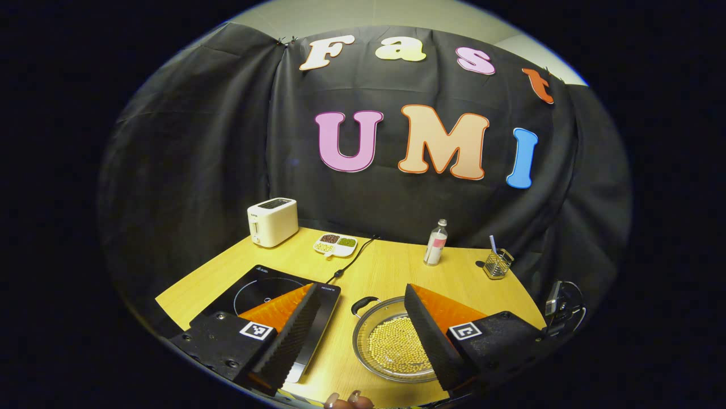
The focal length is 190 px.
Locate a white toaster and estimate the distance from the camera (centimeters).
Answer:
(273, 220), 60.4 centimeters

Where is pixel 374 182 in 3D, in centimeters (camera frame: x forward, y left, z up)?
(71.6, -4.5, 12.0)

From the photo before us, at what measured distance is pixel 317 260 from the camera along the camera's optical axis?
578 mm

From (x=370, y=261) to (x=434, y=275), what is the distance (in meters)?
0.22

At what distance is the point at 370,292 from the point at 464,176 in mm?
553

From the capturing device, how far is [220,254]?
50.8cm

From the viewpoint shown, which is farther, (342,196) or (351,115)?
(342,196)

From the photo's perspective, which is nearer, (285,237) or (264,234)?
(264,234)

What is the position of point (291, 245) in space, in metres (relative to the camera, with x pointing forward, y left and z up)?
(0.655, 0.281, -0.159)

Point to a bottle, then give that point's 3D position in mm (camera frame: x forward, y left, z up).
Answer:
(435, 249), at (562, -243, -152)

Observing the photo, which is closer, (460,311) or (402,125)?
(460,311)

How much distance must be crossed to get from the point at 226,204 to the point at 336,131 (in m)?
0.60

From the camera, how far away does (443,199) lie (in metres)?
0.66

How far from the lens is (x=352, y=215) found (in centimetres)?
79.6

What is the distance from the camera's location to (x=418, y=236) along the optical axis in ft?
2.43

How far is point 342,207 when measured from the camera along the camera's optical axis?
799 millimetres

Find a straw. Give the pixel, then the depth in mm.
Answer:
[493, 244], 504 mm

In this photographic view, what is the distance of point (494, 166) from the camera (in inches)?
21.54

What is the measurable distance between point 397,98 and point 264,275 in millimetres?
794

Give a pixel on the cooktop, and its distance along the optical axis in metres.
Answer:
[258,287], 0.351 metres

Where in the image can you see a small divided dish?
(336,244)

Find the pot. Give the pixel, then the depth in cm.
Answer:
(361, 341), 24.7 cm

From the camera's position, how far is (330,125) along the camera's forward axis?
2.248 ft
